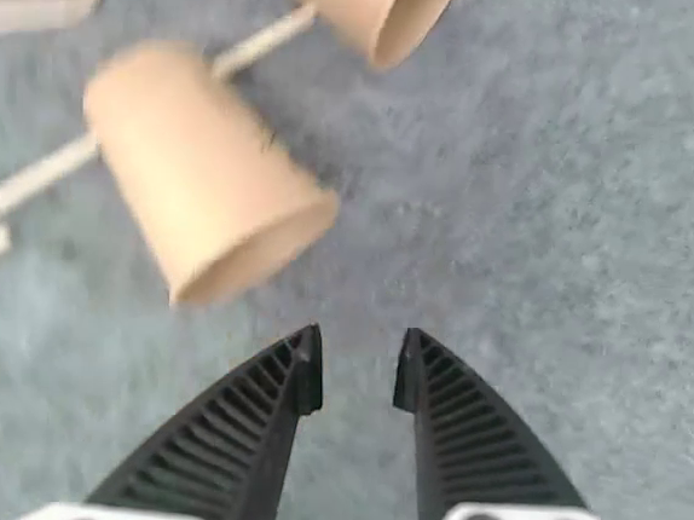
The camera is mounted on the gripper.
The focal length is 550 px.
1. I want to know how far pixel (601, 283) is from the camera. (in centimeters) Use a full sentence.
The z-distance from the camera to pixel (601, 283) is 25.8 cm.
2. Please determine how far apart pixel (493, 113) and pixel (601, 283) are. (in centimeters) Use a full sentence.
The straight-line distance between pixel (493, 113) and pixel (601, 283) is 9.4 cm.
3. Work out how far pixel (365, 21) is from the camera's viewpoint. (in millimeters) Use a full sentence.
Pixel (365, 21) is at a depth of 205 mm.
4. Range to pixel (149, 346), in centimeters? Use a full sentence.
From where the picture was taken, pixel (149, 346) is about 24.1 cm away.
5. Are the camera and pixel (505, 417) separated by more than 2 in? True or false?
true
